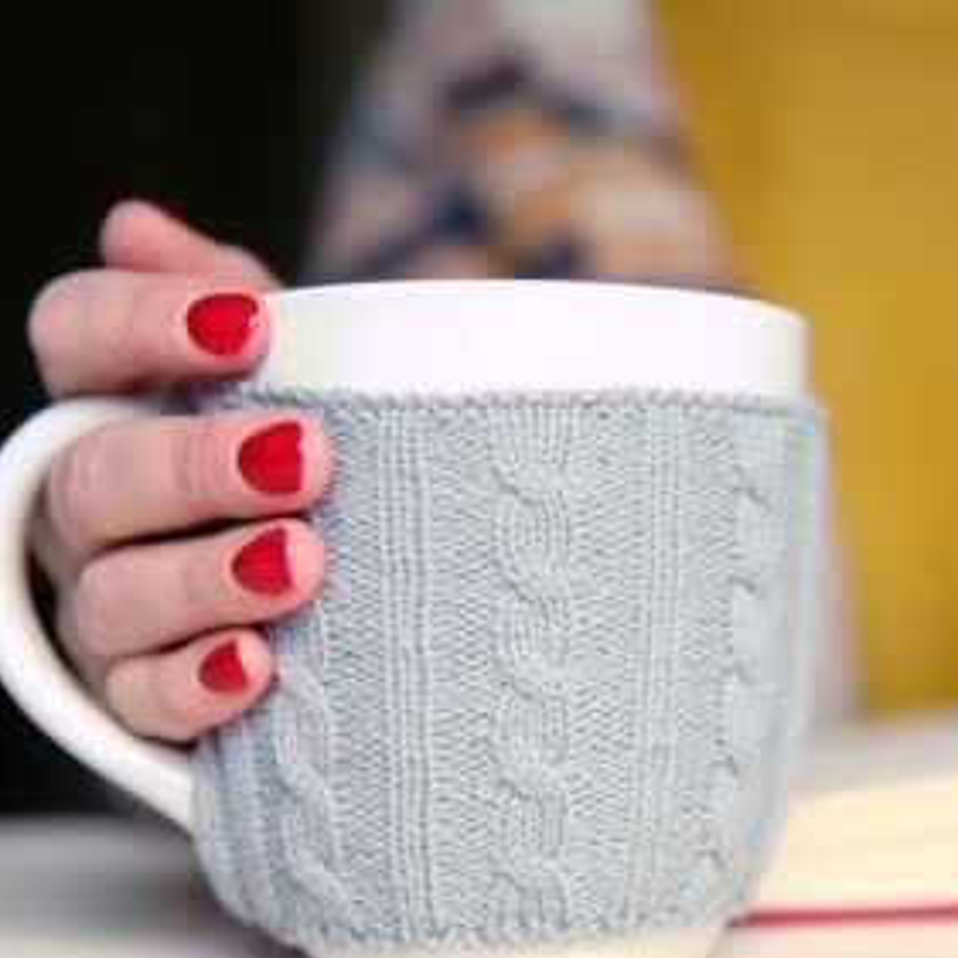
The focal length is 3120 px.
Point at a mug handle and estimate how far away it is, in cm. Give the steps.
Position in the image: (25, 625)
Opposite edges: (5, 444), (175, 823)
Size in the image = sqrt((175 - 5)**2 + (823 - 444)**2) = 415 px
True size ~ 6.5 cm
Distance = focal length * true size / size in the image = 3120 * 6.5 / 415 = 48.9 cm
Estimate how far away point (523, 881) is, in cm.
47.1
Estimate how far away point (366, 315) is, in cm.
46.0
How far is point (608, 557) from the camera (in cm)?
46.5
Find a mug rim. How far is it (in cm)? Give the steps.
Position in the image: (526, 335)
Opposite edges: (274, 335), (806, 342)
Size in the image = sqrt((806 - 274)**2 + (342 - 335)**2) = 532 px
True size ~ 7.9 cm
Distance = focal length * true size / size in the image = 3120 * 7.9 / 532 = 46.3 cm
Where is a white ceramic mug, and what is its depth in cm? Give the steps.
Position in the image: (492, 635)
Opposite edges: (219, 888), (799, 349)
Size in the image = sqrt((799 - 219)**2 + (888 - 349)**2) = 792 px
True size ~ 11.9 cm
Distance = focal length * true size / size in the image = 3120 * 11.9 / 792 = 46.9 cm
